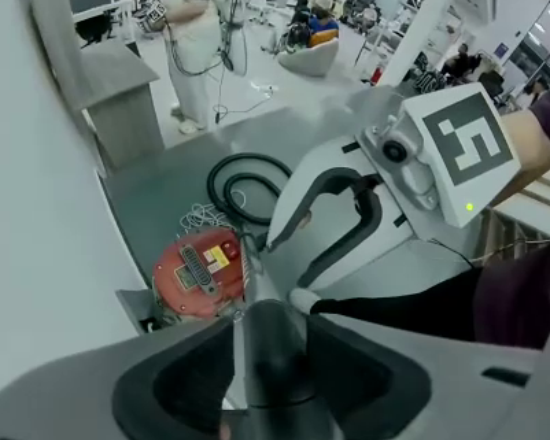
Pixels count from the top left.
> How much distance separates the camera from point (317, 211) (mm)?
1161
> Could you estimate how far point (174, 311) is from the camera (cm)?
44.9
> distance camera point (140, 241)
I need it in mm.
888
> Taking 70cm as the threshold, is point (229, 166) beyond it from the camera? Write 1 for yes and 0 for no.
1
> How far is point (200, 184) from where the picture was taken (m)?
1.101
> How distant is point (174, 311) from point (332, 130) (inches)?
63.3
